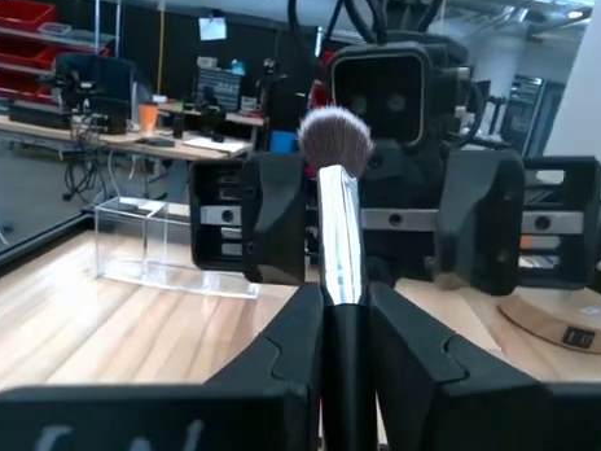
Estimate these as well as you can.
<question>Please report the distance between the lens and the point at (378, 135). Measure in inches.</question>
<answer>Relative to the camera, the point at (378, 135) sits at a depth of 7.9 inches.</answer>
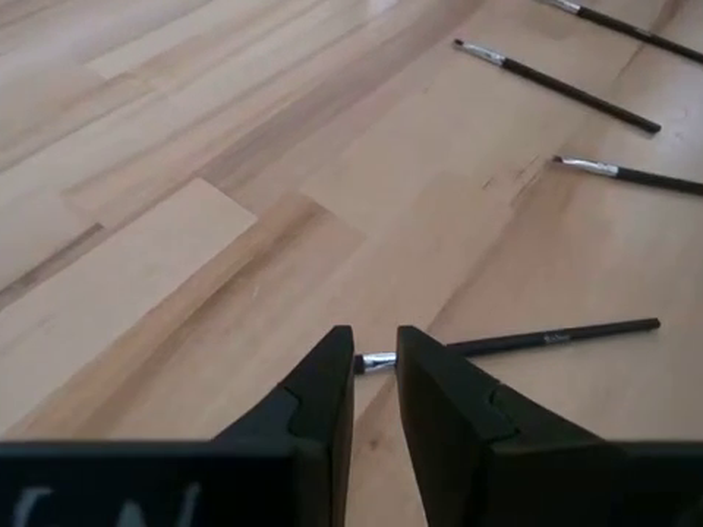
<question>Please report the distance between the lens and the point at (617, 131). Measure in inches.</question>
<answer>Relative to the camera, the point at (617, 131) sits at a depth of 11.6 inches.</answer>
